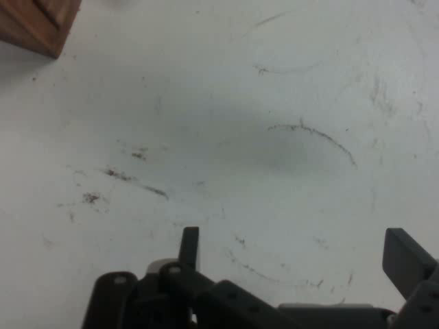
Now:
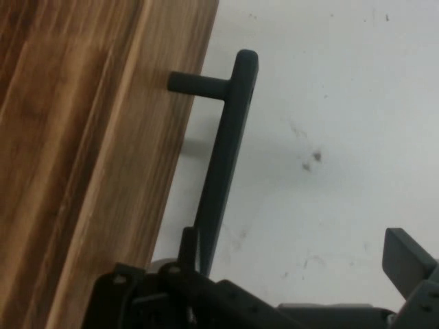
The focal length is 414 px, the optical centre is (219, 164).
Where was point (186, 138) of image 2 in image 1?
out of view
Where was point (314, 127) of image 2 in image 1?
out of view
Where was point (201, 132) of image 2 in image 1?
out of view
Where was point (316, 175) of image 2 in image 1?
out of view
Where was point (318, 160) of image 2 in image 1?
out of view
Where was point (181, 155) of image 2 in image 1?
out of view
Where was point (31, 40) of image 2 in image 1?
out of view
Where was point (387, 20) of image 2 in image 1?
out of view
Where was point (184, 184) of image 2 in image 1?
out of view
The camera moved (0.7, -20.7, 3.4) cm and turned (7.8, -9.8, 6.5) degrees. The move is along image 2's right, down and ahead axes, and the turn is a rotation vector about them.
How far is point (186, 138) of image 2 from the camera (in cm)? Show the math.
Same point in image 1: out of view, so can't triangulate
Depth by eye ≈ 33.3 cm
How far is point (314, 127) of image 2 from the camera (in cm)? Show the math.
Same point in image 1: out of view, so can't triangulate
Depth by eye ≈ 32.0 cm
